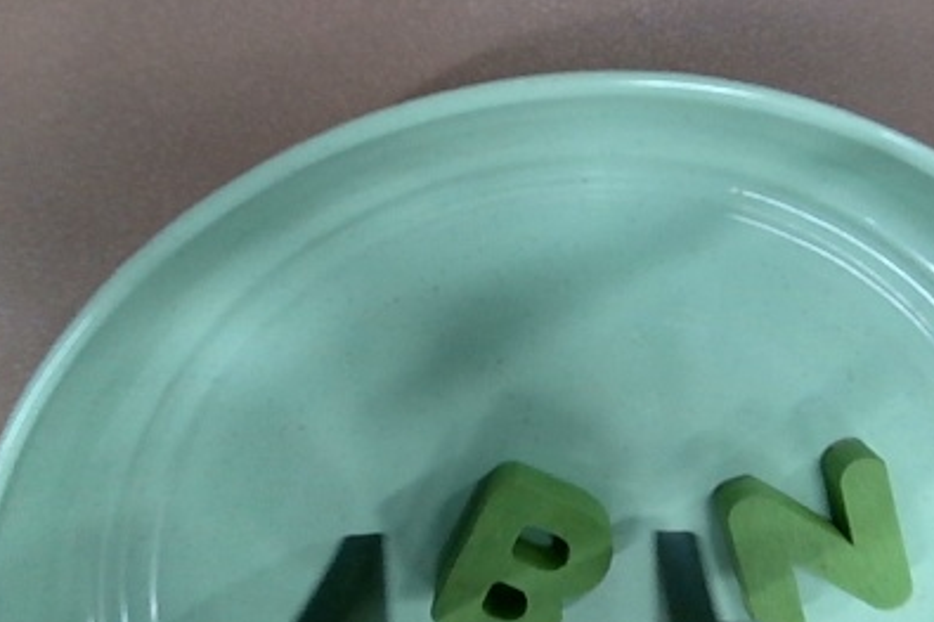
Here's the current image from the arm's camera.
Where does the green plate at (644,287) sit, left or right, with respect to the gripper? right
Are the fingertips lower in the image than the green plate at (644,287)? yes
